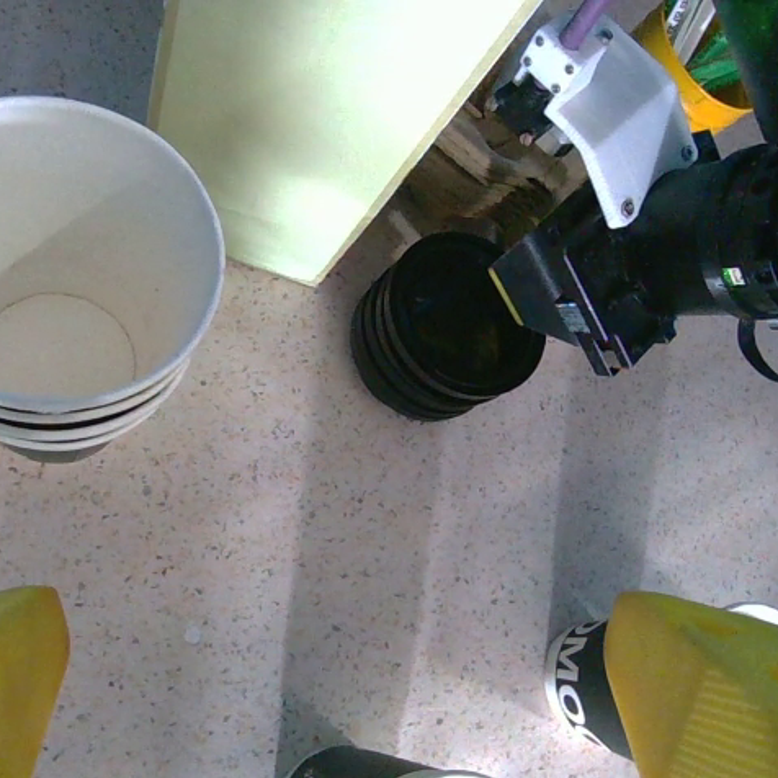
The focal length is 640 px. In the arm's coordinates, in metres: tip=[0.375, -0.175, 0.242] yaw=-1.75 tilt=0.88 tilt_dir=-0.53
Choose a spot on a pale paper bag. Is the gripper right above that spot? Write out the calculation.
Pale paper bag: pixel (326, 115)
Going straight down, the gripper lands at: (145, 617)
Gap right in the picture ~ 0.033 m
Gap up in the picture ~ 0.184 m
Picture right, in the arm's axes = (cos(yaw), sin(yaw)) = (cos(-1.75), sin(-1.75)) = (-0.178, -0.984)
Picture up, in the arm's axes = (-sin(yaw), cos(yaw)) = (0.984, -0.178)
Move = gap right * picture right + gap up * picture up = 0.033 * (-0.178, -0.984) + 0.184 * (0.984, -0.178) = (0.175, -0.065) m
Goal = tip + move = (0.375, -0.175) + (0.175, -0.065) = (0.550, -0.240) m
Length of the move = sqrt(0.175**2 + (-0.065)**2) = 0.187 m
Lined up (within 0.02 m)? 0.187 >= 0.02, so no
